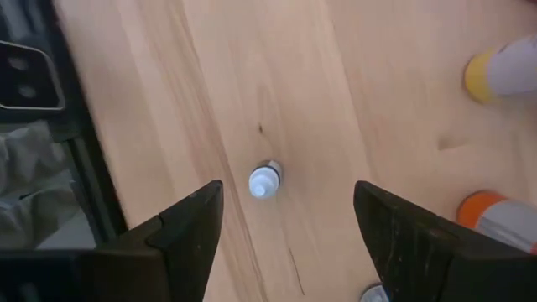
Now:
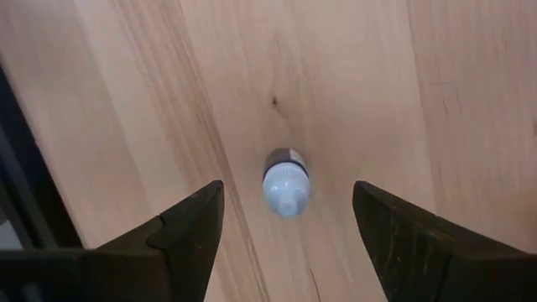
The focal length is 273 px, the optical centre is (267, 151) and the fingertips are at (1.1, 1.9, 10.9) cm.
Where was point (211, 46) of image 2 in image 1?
[219, 94]
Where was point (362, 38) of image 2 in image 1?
[316, 86]
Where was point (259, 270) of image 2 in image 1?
[253, 249]
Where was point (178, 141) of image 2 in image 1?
[196, 153]
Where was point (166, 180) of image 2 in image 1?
[187, 181]
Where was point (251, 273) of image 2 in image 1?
[246, 252]
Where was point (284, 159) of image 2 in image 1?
[263, 166]
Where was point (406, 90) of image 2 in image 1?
[347, 118]
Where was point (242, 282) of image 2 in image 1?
[239, 257]
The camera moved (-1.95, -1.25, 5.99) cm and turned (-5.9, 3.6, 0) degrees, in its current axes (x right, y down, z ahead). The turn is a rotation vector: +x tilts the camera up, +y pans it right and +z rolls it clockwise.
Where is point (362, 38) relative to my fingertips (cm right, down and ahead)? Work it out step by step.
Match in image 1: (316, 86)
Lens distortion: small
With the camera's turn undone = (316, 86) rotated by (5.9, -3.6, 0) degrees = (300, 56)
Parallax in x = 300 − 362 = -62 px
Pixels from centre = 300 − 267 = 33 px
Depth = (focal length × move right − pixels from centre × move ahead) ÷ parallax = (273 × (-1.95) − 33 × 5.99) ÷ (-62) = (-532.35 − 197.67) ÷ (-62) = -730.02 ÷ (-62) = 11.8 cm
Right of the camera = (x − centre x) × depth ÷ focal length = (362 − 267) × 11.8 ÷ 273 = 4.1 cm
Down from the camera = (y − centre y) × depth ÷ focal length = (38 − 151) × 11.8 ÷ 273 = -4.9 cm
Offset = (right, down, depth) − fingertips = (4.1, -4.9, 11.8) − (1.1, 1.9, 10.9) = (3.0, -6.8, 0.9) cm
Would the fingertips close on that exact spot? no
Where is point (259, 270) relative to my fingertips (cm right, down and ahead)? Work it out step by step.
Match in image 1: (253, 249)
Lens distortion: small
With the camera's turn undone = (253, 249) rotated by (5.9, -3.6, 0) degrees = (236, 219)
Parallax in y = 219 − 270 = -51 px
Pixels from centre = 219 − 151 = 68 px
Depth = (focal length × move down − pixels from centre × move ahead) ÷ parallax = (273 × (-1.25) − 68 × 5.99) ÷ (-51) = (-341.25 − 407.32) ÷ (-51) = -748.57 ÷ (-51) = 14.7 cm
Right of the camera = (x − centre x) × depth ÷ focal length = (259 − 267) × 14.7 ÷ 273 = -0.4 cm
Down from the camera = (y − centre y) × depth ÷ focal length = (270 − 151) × 14.7 ÷ 273 = 6.4 cm
Offset = (right, down, depth) − fingertips = (-0.4, 6.4, 14.7) − (1.1, 1.9, 10.9) = (-1.5, 4.5, 3.8) cm
Would the fingertips close on that exact spot? no
